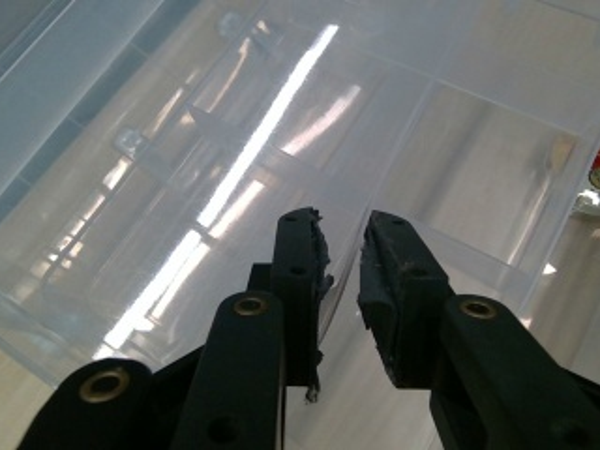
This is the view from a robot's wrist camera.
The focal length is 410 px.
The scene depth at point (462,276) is 28.5 cm.
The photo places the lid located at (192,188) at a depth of 32.5 cm.
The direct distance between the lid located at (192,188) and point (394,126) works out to 17.0 cm.
